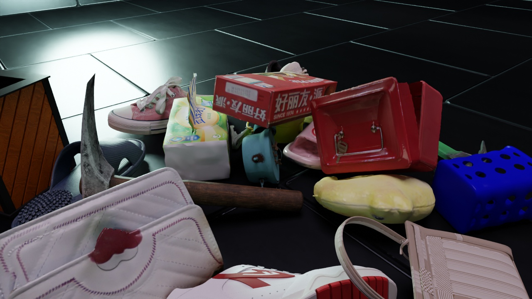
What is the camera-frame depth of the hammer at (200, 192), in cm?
50.6
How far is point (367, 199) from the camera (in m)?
0.501
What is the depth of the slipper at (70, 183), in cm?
59.8
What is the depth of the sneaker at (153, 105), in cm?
79.8
